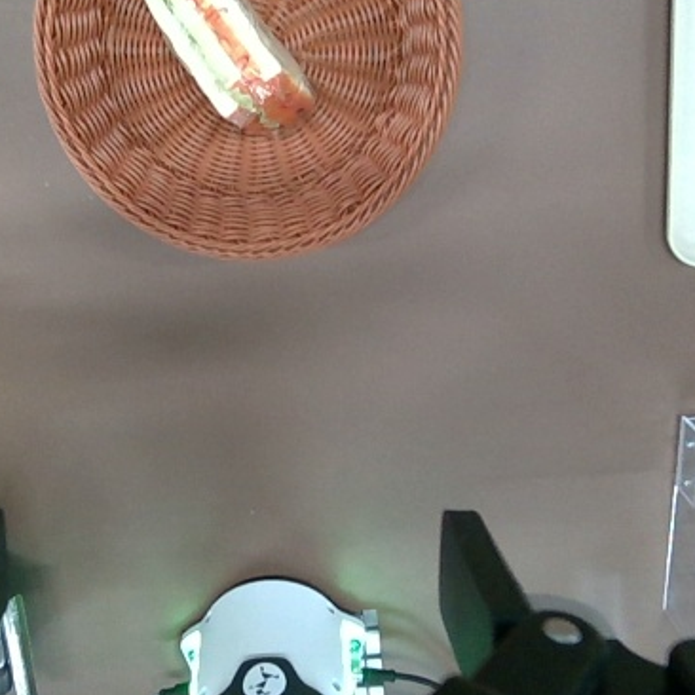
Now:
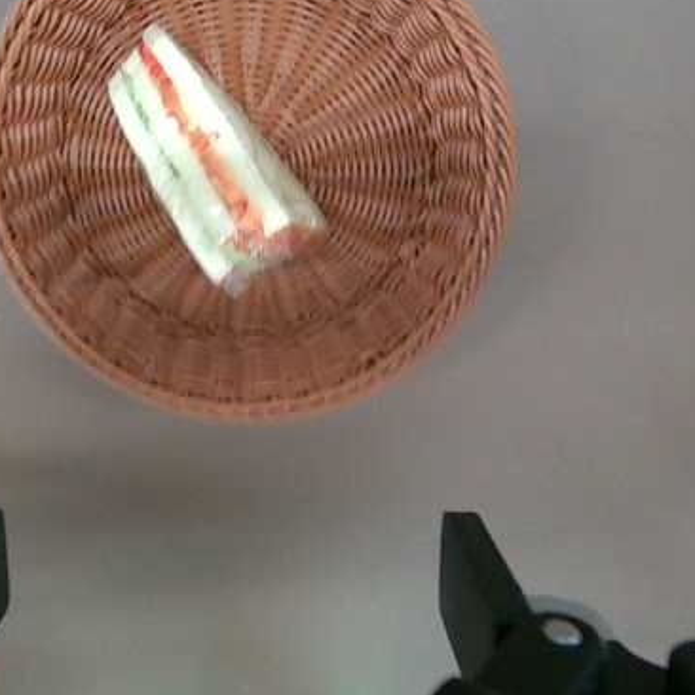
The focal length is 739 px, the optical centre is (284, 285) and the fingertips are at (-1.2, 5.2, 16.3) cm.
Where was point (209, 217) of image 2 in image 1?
[220, 69]
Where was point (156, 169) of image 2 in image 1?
[178, 39]
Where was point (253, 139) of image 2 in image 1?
[254, 14]
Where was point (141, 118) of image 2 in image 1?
[165, 3]
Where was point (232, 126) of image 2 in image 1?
[238, 3]
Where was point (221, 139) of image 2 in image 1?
[229, 12]
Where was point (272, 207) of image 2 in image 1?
[269, 63]
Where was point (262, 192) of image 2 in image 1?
[262, 51]
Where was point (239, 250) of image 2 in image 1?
[243, 92]
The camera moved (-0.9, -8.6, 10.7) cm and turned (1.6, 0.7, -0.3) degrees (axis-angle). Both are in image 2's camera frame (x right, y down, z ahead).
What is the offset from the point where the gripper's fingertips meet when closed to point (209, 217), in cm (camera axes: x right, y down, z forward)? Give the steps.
Same point in image 1: (220, 69)
Lens distortion: small
With the camera's turn undone = (220, 69) rotated by (-1.6, -0.7, 0.3) degrees = (212, 91)
Shift in y = 91 - 217 = -126 px
Pixels from centre = 91 - 285 = -194 px
Depth = (focal length × move down - pixels from centre × move ahead) / shift = (739 × (-8.6) - (-194) × 10.7) / (-126) = (-6355.4 - (-2075.8)) / (-126) = -4279.6 / (-126) = 34.0 cm
Right of the camera = (x - centre x) × depth / focal length = (209 - 284) × 34.0 / 739 = -3.5 cm
Down from the camera = (y - centre y) × depth / focal length = (217 - 285) × 34.0 / 739 = -3.1 cm
From the fingertips = (right, down, depth) - fingertips = (-3.5, -3.1, 34.0) - (-1.2, 5.2, 16.3) = (-2.3, -8.3, 17.7) cm
Between the fingers? no
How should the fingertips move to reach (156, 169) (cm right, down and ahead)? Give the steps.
Same point in image 1: (178, 39)
Lens distortion: small
With the camera's turn undone = (178, 39) rotated by (-1.6, -0.7, 0.3) degrees = (171, 61)
Shift in y = 61 - 169 = -108 px
Pixels from centre = 61 - 285 = -224 px
Depth = (focal length × move down - pixels from centre × move ahead) / shift = (739 × (-8.6) - (-224) × 10.7) / (-108) = (-6355.4 - (-2396.8)) / (-108) = -3958.6 / (-108) = 36.7 cm
Right of the camera = (x - centre x) × depth / focal length = (156 - 284) × 36.7 / 739 = -6.4 cm
Down from the camera = (y - centre y) × depth / focal length = (169 - 285) × 36.7 / 739 = -5.8 cm
From the fingertips = (right, down, depth) - fingertips = (-6.4, -5.8, 36.7) - (-1.2, 5.2, 16.3) = (-5.2, -11.0, 20.4) cm
Between the fingers? no
